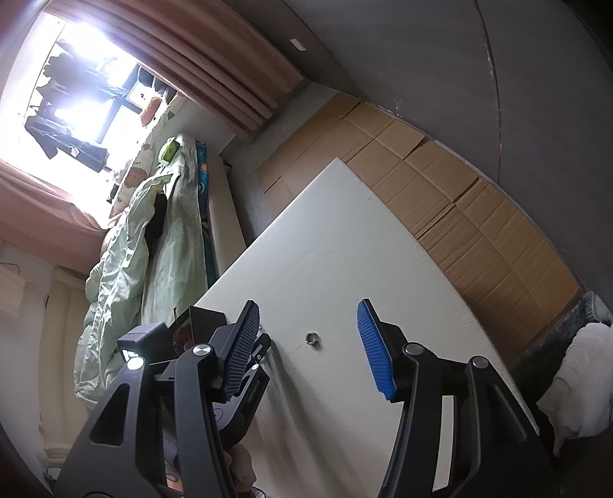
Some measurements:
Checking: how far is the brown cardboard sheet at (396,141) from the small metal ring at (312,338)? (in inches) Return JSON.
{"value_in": 32}
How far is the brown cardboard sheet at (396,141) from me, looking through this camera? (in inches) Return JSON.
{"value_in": 31}
